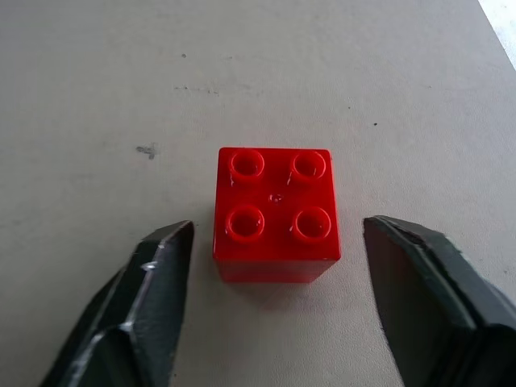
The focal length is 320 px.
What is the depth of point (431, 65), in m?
0.138
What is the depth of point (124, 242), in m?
0.102
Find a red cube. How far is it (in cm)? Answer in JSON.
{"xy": [276, 229], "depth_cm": 7.8}
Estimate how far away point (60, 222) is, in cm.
10.5
